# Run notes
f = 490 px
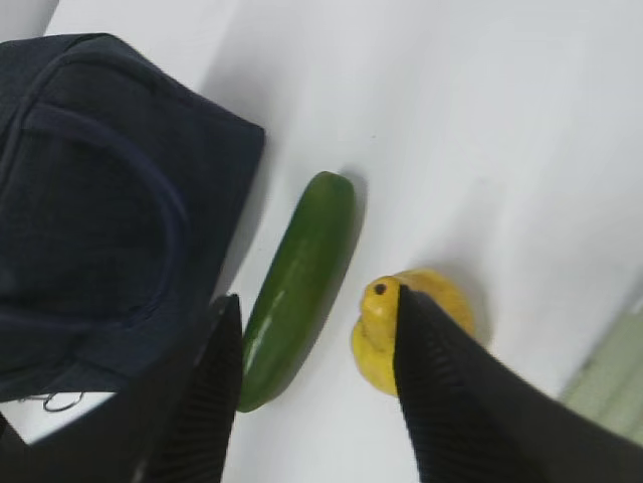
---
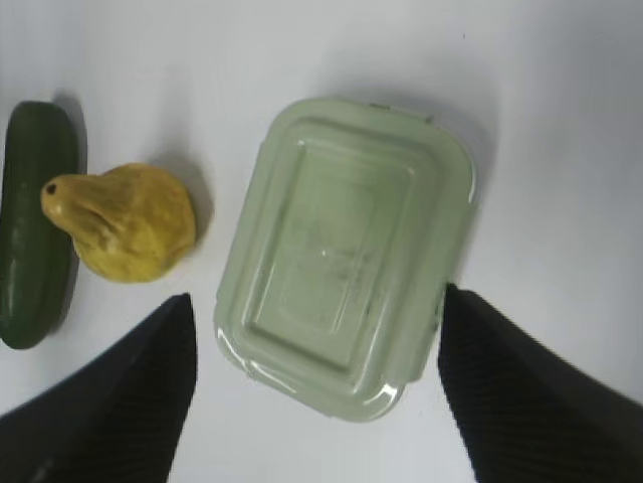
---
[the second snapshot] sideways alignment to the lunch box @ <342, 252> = right by 12mm
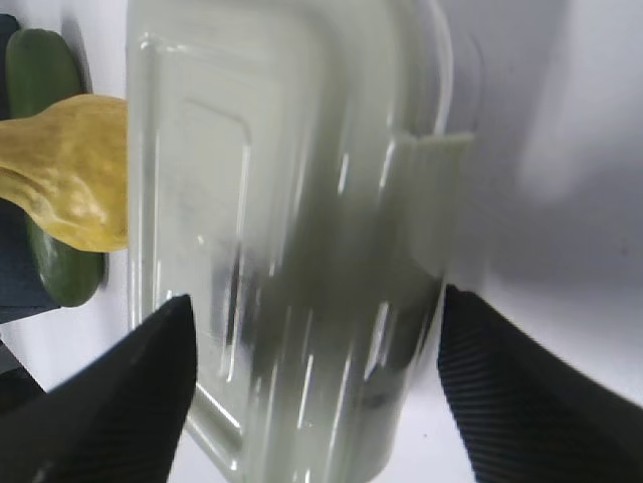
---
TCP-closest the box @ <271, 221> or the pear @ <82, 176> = the box
